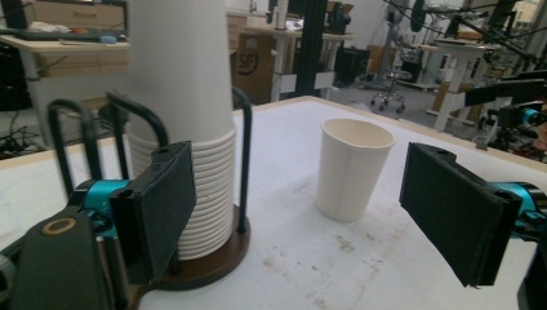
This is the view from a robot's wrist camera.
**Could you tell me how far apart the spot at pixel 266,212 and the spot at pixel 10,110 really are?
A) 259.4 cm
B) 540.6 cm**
A

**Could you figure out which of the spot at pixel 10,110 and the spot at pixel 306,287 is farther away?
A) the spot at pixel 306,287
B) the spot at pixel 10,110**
B

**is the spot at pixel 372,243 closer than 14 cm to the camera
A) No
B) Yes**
A

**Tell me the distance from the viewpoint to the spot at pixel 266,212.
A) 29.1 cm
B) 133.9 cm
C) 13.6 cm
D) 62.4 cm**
A

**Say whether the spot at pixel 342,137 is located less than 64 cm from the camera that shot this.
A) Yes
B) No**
A

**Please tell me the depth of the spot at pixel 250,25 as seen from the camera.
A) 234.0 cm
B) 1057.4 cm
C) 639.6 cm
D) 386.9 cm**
A

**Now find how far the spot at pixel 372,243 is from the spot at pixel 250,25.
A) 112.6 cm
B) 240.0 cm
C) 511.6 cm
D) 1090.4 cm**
B

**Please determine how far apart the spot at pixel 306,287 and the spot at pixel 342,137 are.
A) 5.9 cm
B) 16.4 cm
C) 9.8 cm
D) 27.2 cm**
B

